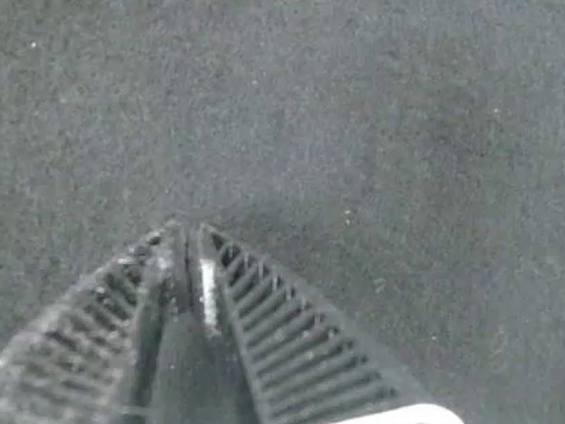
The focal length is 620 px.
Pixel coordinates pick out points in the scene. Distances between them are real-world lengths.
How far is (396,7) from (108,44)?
9.0 cm

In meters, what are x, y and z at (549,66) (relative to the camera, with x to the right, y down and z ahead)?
(0.090, -0.050, 0.215)

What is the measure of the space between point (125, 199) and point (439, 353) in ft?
0.329

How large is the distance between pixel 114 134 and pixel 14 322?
4.9 centimetres

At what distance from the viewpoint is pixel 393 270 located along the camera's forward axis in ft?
0.595

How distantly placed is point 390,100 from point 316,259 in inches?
2.11

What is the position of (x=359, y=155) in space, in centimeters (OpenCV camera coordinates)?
(2.2, -1.6, 18.0)

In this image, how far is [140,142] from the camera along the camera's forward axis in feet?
0.500

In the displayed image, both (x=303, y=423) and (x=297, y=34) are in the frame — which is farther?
(x=297, y=34)

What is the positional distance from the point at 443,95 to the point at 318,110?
0.147 ft

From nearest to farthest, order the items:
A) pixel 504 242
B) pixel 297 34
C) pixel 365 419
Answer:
pixel 365 419 → pixel 297 34 → pixel 504 242

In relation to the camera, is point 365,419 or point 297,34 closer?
point 365,419

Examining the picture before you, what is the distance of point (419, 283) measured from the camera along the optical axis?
18.5 cm

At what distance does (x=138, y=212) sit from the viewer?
15.1 centimetres

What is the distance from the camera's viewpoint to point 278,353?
0.099 meters

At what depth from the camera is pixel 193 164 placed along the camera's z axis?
0.158 metres

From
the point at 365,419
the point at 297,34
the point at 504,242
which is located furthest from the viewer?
the point at 504,242

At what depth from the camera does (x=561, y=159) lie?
0.700ft

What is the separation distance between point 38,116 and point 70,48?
0.019 metres

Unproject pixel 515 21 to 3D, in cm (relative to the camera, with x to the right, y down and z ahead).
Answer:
(7.7, -6.4, 21.0)

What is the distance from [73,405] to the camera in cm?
8.6

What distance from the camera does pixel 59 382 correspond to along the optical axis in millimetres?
89

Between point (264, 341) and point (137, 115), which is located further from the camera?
point (137, 115)
